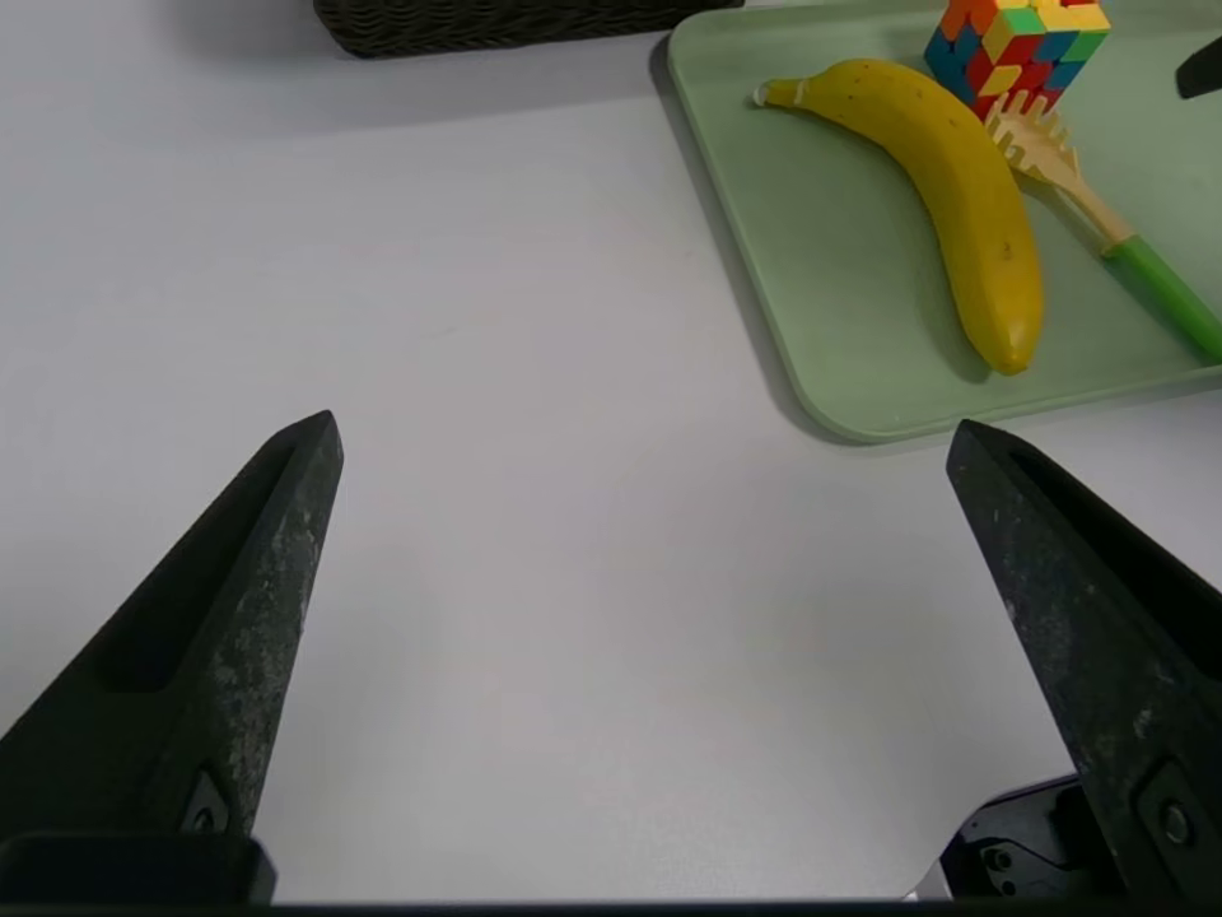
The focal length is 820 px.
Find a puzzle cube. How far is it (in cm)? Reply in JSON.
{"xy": [1010, 46], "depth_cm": 40.1}
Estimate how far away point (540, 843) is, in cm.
28.2
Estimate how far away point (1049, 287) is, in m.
0.400
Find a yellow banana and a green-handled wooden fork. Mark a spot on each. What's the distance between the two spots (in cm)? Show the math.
Yellow banana: pixel (873, 97), depth ≈ 40.7 cm
Green-handled wooden fork: pixel (1026, 131), depth ≈ 43.3 cm
Difference across the image ≈ 9.1 cm
Depth difference = 43.3 − 40.7 = 2.6 cm
Distance = √(difference across the image² + depth difference²) = √(9.1² + 2.6²) = 9.5 cm
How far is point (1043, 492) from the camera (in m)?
0.107
